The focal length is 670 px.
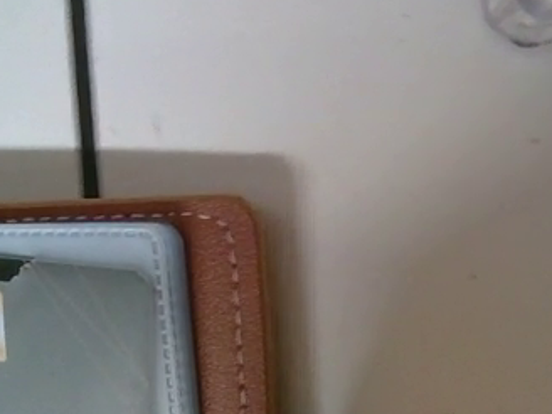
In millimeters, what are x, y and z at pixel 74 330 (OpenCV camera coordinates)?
(-28, 17, 93)

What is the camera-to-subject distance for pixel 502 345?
3.42 inches

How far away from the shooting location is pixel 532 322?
85mm

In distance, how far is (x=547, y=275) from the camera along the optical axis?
8.4cm

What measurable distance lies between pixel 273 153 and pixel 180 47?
0.022 m

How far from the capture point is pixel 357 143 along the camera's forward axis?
93 mm

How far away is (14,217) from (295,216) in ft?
0.134

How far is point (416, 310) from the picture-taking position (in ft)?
0.298

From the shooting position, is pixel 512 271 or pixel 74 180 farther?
pixel 74 180

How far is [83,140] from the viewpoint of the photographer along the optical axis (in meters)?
0.110

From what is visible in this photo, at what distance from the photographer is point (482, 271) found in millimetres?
87

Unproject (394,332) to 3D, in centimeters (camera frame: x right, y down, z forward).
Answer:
(1.7, 1.8, 9.2)

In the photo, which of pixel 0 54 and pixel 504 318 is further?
pixel 0 54

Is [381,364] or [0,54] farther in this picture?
[0,54]

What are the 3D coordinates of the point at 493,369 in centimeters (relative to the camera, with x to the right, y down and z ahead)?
(3.0, 2.2, 8.7)

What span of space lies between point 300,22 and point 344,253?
0.033 metres

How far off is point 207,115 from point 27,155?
3.5 cm

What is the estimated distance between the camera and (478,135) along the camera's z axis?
0.283 feet

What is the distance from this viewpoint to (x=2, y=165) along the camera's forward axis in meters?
0.117

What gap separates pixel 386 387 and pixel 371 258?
1.9cm
